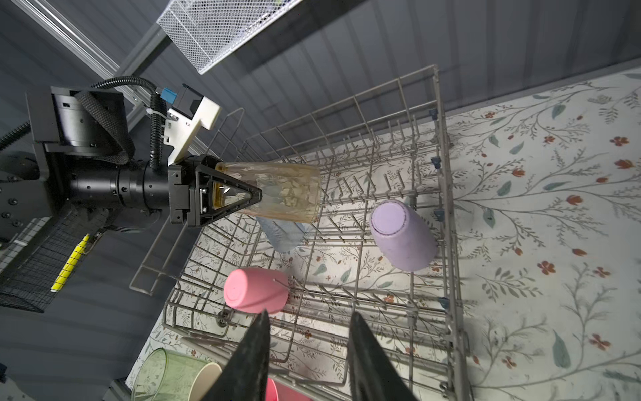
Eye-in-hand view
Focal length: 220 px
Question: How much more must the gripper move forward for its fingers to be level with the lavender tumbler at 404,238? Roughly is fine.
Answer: About 16 cm, forward only.

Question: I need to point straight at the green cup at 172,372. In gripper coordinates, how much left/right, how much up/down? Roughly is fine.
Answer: The gripper should go 24 cm left and 33 cm down.

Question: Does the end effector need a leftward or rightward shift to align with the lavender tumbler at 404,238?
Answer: The answer is right.

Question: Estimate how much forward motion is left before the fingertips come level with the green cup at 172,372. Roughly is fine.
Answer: Close to 15 cm.

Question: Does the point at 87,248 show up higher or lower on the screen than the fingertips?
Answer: In the 2D image, the point at 87,248 appears higher than the fingertips.

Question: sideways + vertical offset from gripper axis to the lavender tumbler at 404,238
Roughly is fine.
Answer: It's 11 cm right and 8 cm down.

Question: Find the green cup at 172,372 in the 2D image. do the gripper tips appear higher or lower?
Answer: The gripper tips are higher in the 2D image.

